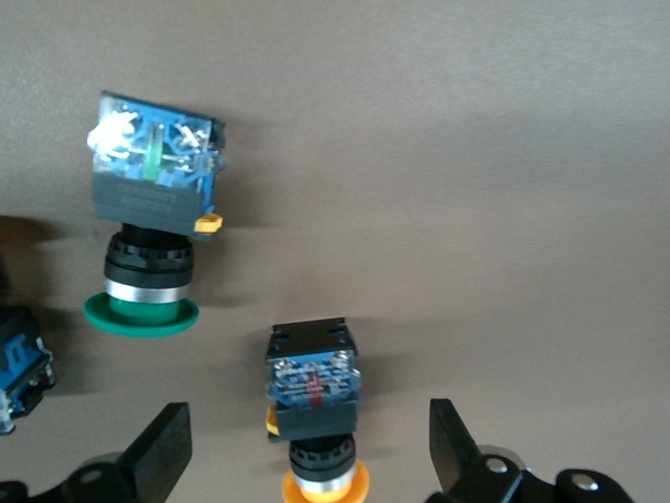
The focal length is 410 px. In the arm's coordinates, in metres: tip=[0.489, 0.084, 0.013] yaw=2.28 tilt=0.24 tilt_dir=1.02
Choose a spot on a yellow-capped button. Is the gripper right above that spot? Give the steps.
Yellow-capped button: pixel (315, 402)
Where the gripper would land: (313, 409)
Offset right in the picture ≈ 0.001 m
Offset up in the picture ≈ 0.006 m
Picture right, in the arm's axes = (cos(yaw), sin(yaw)) = (cos(2.28), sin(2.28)) = (-0.651, 0.759)
Picture up, in the arm's axes = (-sin(yaw), cos(yaw)) = (-0.759, -0.651)
Move = offset right × picture right + offset up × picture up = 0.001 × (-0.651, 0.759) + 0.006 × (-0.759, -0.651) = (-0.005, -0.003) m
New position = tip + move = (0.489, 0.084) + (-0.005, -0.003) = (0.484, 0.081) m
Length of the move = √((-0.005)² + (-0.003)²) = 0.006 m
Lined up (within 0.02 m)? 0.006 < 0.02, so yes
